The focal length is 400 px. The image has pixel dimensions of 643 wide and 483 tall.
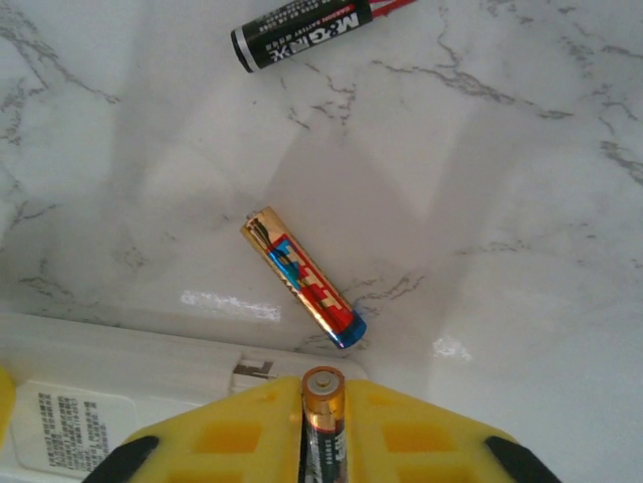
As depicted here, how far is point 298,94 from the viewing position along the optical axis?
98 mm

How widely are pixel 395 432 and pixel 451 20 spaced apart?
8.8 centimetres

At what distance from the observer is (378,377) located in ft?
0.38

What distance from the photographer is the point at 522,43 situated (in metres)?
0.09

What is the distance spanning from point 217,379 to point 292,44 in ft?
0.28

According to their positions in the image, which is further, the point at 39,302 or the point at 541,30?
the point at 39,302

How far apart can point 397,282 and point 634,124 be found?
66 millimetres

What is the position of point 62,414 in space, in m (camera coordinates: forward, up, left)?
(0.111, -0.048, 0.074)

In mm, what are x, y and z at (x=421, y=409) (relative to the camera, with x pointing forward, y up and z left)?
(73, -31, -19)

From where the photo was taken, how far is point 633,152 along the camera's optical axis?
91 millimetres

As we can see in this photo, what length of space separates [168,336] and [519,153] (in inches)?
4.27

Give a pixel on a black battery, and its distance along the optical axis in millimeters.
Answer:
(301,30), 86 millimeters

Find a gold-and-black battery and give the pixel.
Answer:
(323, 413)

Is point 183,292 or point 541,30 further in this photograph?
point 183,292

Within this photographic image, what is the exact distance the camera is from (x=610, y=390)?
0.349 ft

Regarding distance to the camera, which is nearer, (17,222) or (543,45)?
(543,45)

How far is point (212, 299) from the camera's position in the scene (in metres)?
0.12

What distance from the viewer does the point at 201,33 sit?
0.10m

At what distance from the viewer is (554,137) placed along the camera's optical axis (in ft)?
0.30
